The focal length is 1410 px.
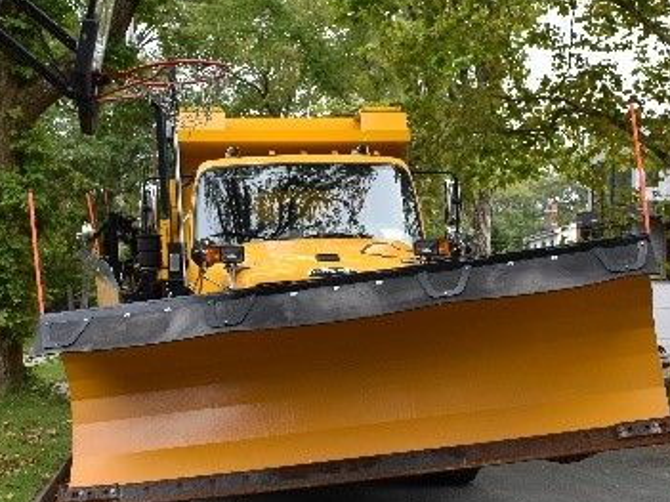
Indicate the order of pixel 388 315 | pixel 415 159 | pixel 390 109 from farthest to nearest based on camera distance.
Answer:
pixel 415 159 > pixel 390 109 > pixel 388 315

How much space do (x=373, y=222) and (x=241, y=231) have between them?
1.06 m

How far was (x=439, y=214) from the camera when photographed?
13.8 meters

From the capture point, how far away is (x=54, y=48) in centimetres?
1959

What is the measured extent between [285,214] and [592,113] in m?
11.8

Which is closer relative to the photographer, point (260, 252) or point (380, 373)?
point (380, 373)

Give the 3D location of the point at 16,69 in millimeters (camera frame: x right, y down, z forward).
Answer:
(-4111, -2337, 18493)

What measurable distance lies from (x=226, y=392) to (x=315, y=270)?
61.7 inches

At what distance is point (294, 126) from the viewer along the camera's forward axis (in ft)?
40.9

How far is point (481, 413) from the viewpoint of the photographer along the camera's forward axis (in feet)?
29.1

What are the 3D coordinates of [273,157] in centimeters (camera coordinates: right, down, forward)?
(-50, -77, 1170)

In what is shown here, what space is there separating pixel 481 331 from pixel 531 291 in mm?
730

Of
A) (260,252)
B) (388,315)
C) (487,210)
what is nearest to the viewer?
(388,315)

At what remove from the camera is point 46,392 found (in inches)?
782

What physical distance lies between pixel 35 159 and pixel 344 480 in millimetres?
11029

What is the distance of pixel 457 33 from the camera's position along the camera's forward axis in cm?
2294

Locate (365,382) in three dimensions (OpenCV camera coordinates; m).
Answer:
(0.19, 0.83, 8.86)

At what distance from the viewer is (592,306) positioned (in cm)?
880

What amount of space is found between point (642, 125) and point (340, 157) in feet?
37.1

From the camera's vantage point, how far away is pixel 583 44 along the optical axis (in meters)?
22.0

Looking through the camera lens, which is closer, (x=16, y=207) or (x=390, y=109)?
(x=390, y=109)

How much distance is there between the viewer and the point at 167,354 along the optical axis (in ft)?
28.6

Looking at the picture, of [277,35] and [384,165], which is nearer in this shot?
[384,165]
